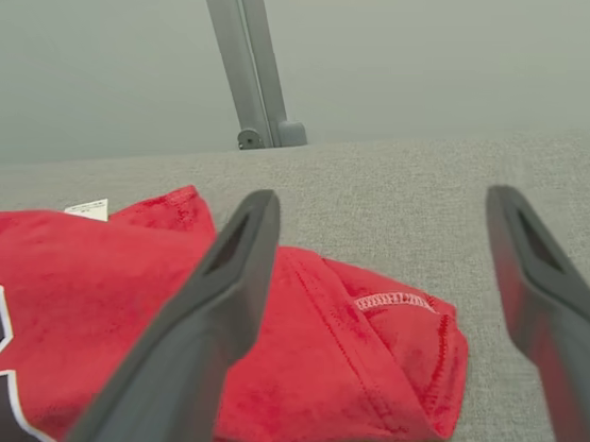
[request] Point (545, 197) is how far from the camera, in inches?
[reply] Around 12.9 in.
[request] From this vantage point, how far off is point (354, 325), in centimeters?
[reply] Around 24.0 cm.
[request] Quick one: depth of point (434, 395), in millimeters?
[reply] Around 219 mm.
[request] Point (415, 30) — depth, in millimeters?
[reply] Around 658 mm.
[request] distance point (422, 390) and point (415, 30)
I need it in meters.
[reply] Around 0.553 m.
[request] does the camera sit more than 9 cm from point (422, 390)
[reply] Yes.
